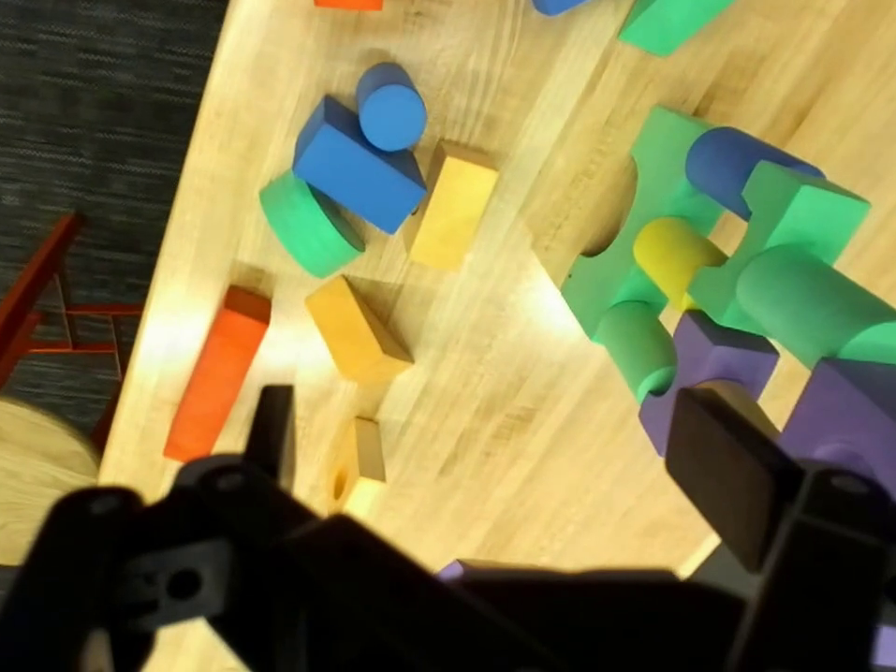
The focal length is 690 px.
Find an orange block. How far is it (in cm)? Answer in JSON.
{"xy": [243, 314], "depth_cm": 50.4}
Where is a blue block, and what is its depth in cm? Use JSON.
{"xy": [727, 153], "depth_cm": 37.8}
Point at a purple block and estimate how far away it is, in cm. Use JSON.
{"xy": [722, 352], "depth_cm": 34.4}
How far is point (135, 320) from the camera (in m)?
1.67
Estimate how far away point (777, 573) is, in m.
0.09
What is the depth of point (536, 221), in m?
0.51
